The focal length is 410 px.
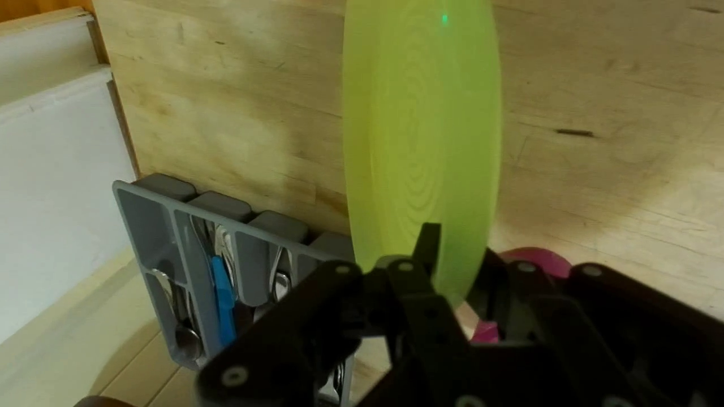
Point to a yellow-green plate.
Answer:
(421, 129)

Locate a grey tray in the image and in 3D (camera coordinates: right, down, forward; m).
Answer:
[143, 226], at (-0.232, 0.022, 0.436)

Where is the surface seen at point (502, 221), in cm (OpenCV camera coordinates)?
(10.2, 1.2, 30.8)

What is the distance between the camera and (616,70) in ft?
0.744

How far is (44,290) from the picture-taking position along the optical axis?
1671 mm

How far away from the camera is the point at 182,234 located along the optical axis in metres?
0.400

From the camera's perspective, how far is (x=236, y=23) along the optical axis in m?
0.296

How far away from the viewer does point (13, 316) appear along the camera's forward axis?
1.576m

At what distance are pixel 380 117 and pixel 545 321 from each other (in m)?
0.191

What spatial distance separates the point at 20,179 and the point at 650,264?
182.9cm

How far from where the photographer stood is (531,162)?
0.274 metres

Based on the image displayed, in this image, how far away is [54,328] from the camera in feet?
2.425

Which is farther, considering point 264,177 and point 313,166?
point 264,177

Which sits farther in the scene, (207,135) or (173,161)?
(173,161)

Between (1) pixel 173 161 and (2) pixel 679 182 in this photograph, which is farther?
(1) pixel 173 161

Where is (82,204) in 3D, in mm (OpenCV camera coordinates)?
(-1169, -1, 1717)

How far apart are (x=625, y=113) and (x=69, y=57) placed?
1.811 m

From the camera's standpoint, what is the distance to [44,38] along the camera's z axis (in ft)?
4.584

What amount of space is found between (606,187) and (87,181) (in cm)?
193.3
